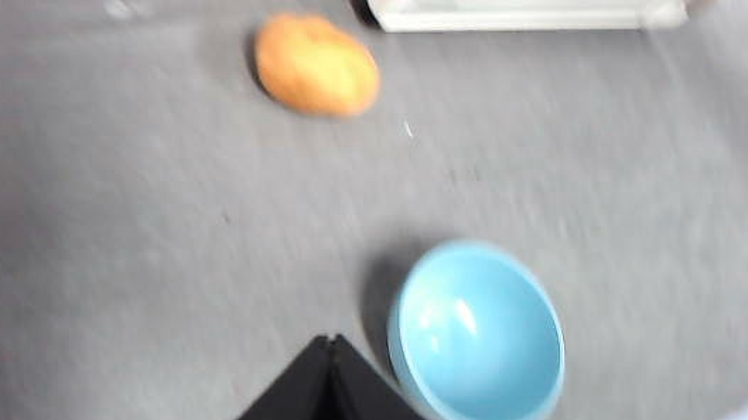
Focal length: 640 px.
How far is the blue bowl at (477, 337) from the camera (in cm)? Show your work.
Real span ≈ 12.1 cm
Opposite edges: (393, 301), (563, 378)
Apparent span = √((563 - 393)² + (378 - 301)²) = 187 px
Distance from the camera = focal length × real span / apparent span = 640 × 12.1 / 187 = 41.4 cm
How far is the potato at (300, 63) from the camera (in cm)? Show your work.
Real span ≈ 9.2 cm
Opposite edges: (255, 61), (379, 69)
Apparent span = √((379 - 255)² + (69 - 61)²) = 124 px
Distance from the camera = focal length × real span / apparent span = 640 × 9.2 / 124 = 47.5 cm
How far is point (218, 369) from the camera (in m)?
0.389
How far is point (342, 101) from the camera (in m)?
0.462
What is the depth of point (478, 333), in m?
0.453
